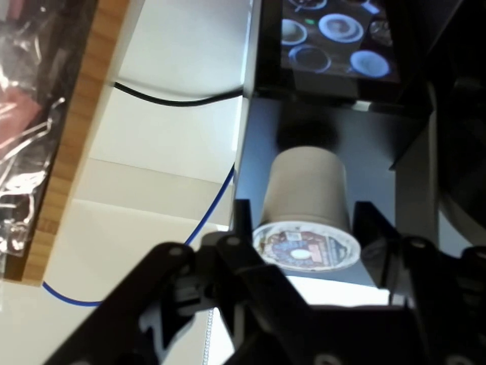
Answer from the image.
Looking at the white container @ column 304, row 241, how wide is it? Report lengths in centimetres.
Roughly 3.7 cm
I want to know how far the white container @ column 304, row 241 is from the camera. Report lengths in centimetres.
Roughly 15.6 cm
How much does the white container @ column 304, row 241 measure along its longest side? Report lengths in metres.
Roughly 0.057 m
